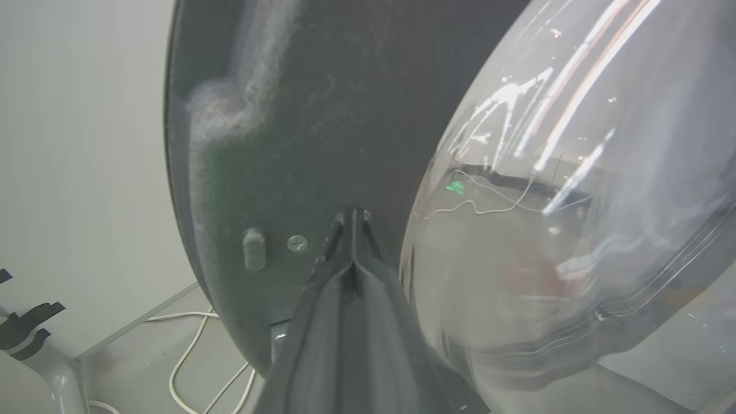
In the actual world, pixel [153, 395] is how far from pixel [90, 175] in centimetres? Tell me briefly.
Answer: About 46.8 cm.
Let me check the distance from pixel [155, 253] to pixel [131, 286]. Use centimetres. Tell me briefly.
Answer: ~8.7 cm
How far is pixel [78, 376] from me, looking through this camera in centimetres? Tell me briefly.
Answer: Estimated at 54.2 cm.
